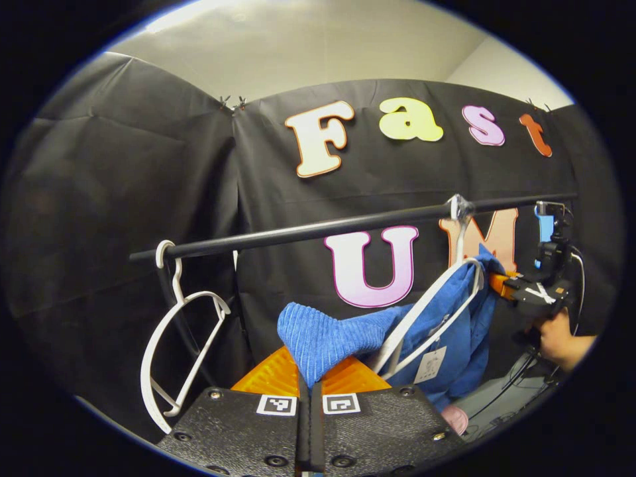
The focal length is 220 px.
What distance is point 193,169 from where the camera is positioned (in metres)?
0.526

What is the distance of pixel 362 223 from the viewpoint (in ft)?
0.662

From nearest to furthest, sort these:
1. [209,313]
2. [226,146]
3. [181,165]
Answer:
[181,165], [209,313], [226,146]

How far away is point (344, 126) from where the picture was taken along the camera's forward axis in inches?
25.94

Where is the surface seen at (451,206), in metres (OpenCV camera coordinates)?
(0.149, -0.041, 0.199)

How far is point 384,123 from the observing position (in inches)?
24.13

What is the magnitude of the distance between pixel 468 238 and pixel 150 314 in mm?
902

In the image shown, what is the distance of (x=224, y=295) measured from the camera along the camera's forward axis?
0.647 metres

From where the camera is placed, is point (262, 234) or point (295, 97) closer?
point (262, 234)

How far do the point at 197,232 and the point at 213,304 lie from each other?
0.270m

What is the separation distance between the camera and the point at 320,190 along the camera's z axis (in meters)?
0.706

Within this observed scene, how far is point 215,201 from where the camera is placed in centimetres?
62.8

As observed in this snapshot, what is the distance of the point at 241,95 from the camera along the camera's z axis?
776mm

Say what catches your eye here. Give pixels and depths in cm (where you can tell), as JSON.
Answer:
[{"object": "tilted white hanger", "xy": [424, 315]}, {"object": "bare curved hanger", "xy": [177, 344]}, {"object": "black rail", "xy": [309, 232], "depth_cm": 20.2}]

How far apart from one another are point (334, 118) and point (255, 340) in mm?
1011

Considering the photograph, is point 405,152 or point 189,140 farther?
point 405,152

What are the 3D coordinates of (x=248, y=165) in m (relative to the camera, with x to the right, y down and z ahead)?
(-0.265, -0.324, 0.744)

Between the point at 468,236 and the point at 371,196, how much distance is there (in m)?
0.362
